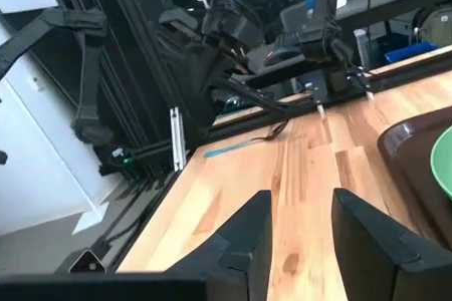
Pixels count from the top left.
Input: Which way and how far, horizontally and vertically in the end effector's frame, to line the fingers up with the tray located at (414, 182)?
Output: Right: 16.1 cm, down: 11.8 cm.
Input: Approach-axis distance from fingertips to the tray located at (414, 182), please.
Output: About 24.6 cm.
